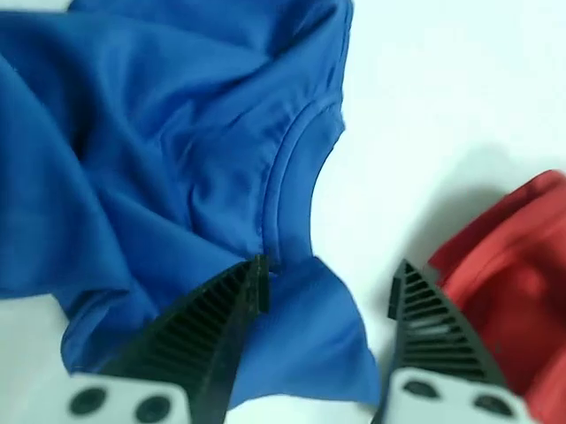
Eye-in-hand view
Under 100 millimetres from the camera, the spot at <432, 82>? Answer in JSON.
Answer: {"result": false}
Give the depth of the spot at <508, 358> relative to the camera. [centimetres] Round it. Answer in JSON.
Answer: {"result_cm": 17}
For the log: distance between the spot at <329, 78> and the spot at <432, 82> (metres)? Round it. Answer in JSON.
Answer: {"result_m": 0.07}
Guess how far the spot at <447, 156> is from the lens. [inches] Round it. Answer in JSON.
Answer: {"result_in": 9}
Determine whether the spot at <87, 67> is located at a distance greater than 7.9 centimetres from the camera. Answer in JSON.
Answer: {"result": true}
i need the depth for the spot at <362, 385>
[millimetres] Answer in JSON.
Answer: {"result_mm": 178}
